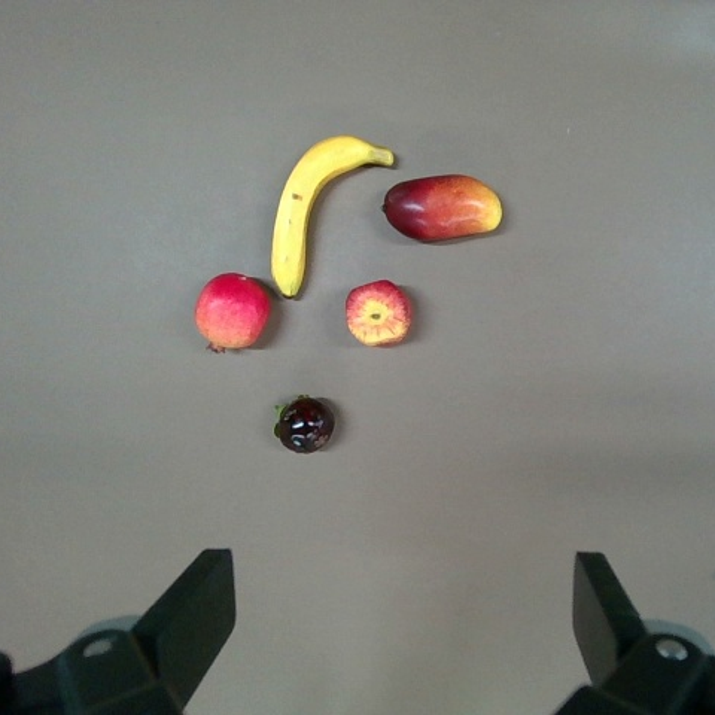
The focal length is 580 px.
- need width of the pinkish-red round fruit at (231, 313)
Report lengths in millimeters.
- roughly 70mm
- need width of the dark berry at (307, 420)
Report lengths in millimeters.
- roughly 60mm
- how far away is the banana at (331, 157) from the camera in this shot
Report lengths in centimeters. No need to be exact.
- It's about 61cm away.
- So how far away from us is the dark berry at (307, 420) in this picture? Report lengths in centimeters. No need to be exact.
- That's 62cm.
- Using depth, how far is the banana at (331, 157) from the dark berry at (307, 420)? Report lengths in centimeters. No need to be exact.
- My estimate is 28cm.
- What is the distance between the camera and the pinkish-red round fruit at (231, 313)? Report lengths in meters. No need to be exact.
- Maybe 0.59m.
